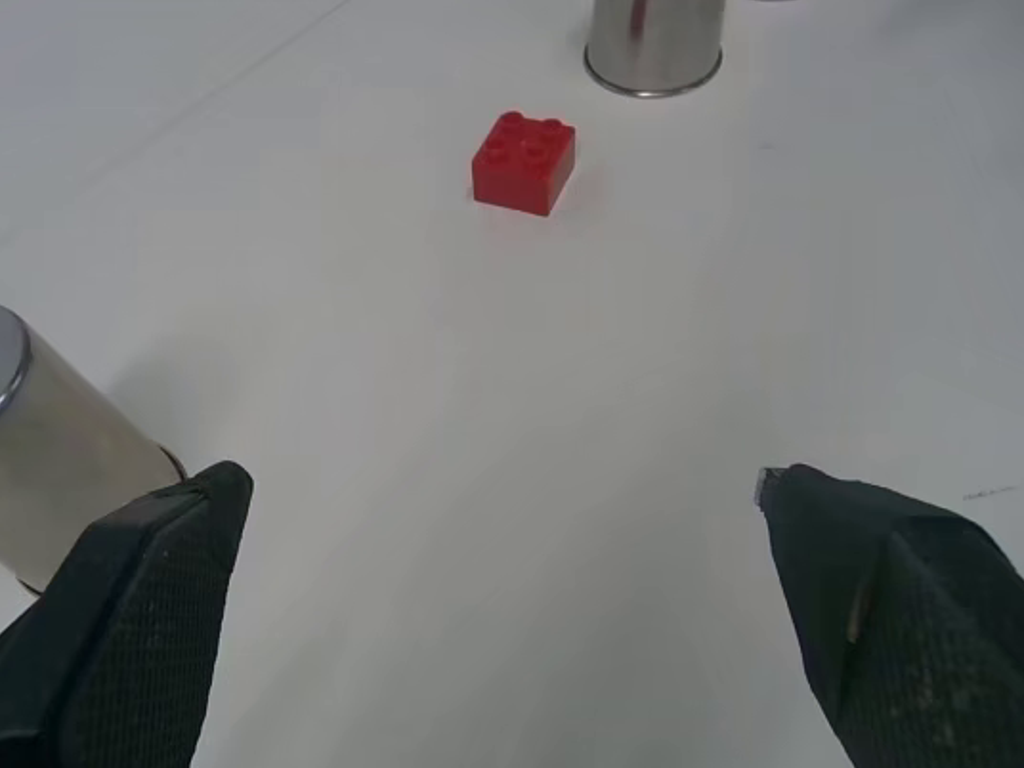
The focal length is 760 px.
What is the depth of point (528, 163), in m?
0.276
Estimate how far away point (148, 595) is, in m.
0.069
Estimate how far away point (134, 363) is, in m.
0.273
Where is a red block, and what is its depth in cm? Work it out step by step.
Location: (526, 157)
Edge pixels: (479, 151), (570, 172)
Size in pixels = sqrt((570 - 479)**2 + (172 - 151)**2) = 93 px
Actual size ~ 3.7 cm
Distance = focal length * actual size / size in pixels = 760 * 3.7 / 93 = 30.2 cm
